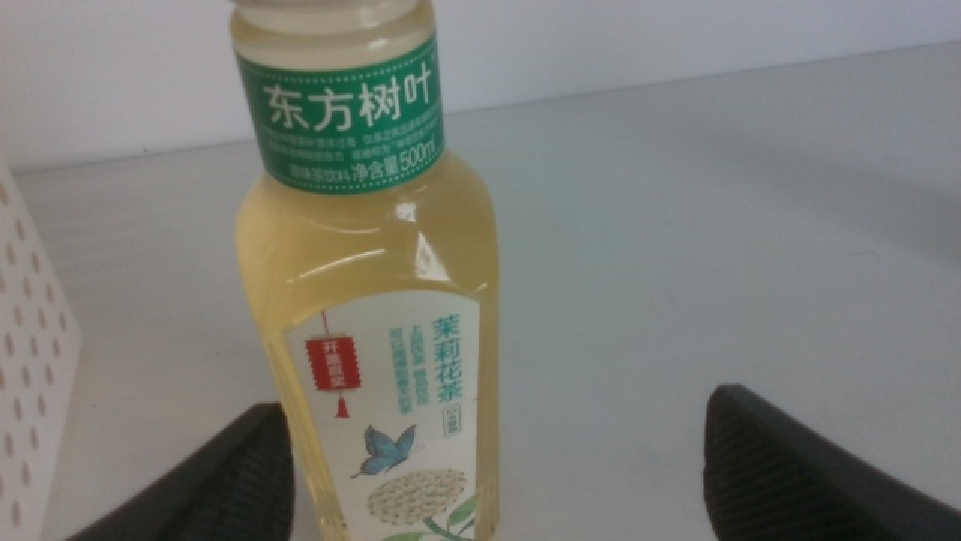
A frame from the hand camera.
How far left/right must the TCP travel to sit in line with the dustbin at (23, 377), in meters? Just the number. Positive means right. -0.165
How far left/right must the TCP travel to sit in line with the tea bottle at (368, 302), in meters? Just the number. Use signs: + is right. -0.029
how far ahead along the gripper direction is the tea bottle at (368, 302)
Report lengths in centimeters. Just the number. 3.3
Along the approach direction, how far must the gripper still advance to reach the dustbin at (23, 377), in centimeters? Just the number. 11.1
